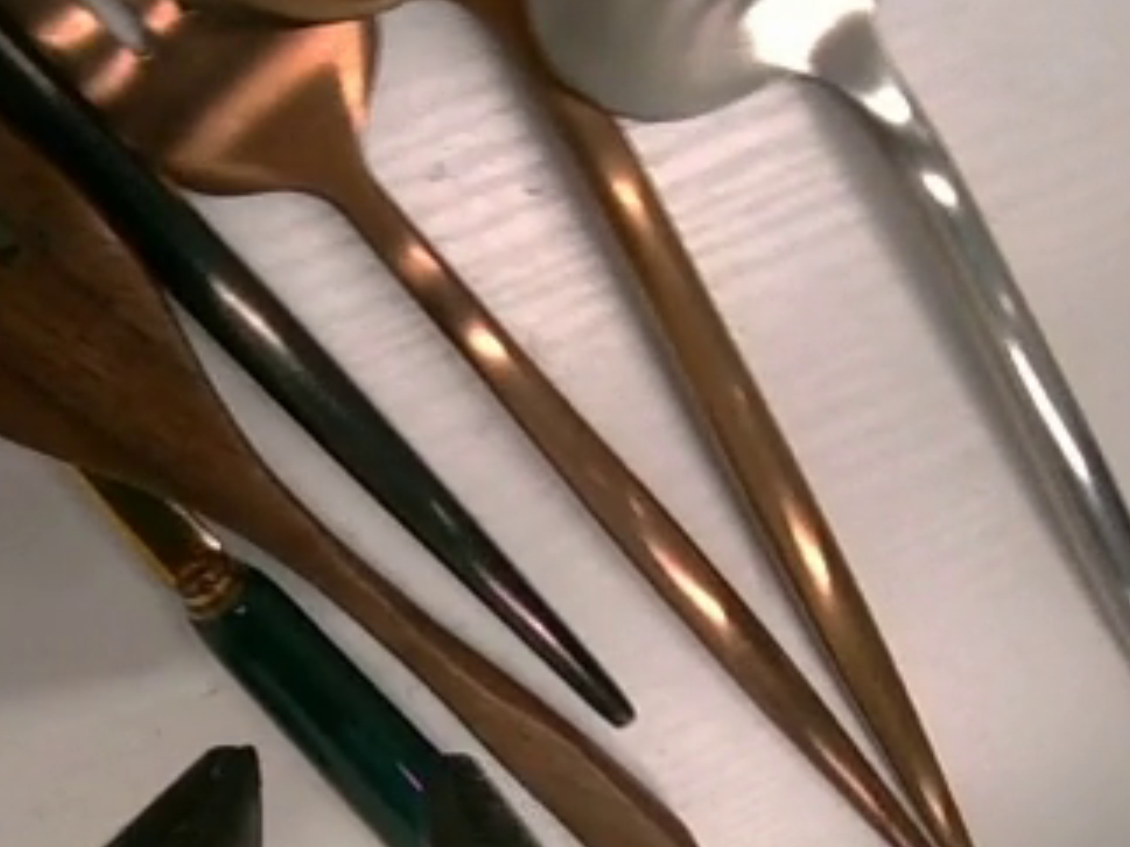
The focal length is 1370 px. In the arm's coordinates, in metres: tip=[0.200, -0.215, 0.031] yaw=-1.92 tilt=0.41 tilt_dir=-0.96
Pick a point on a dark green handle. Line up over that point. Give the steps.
Dark green handle: pixel (323, 708)
Where the gripper would land: (296, 679)
Gap right in the image ≈ 0.003 m
Gap up in the image ≈ -0.005 m
Image right, in the arm's axes = (cos(yaw), sin(yaw)) = (cos(-1.92), sin(-1.92)) = (-0.342, -0.940)
Image up, in the arm's axes = (-sin(yaw), cos(yaw)) = (0.940, -0.342)
Move = gap right × image right + gap up × image up = 0.003 × (-0.342, -0.940) + (-0.005) × (0.940, -0.342) = (-0.006, -0.001) m
Goal = tip + move = (0.200, -0.215) + (-0.006, -0.001) = (0.194, -0.216) m
Distance to move = √((-0.006)² + (-0.001)²) = 0.006 m
Already lined up (within 0.02 m)? 0.006 < 0.02, so yes
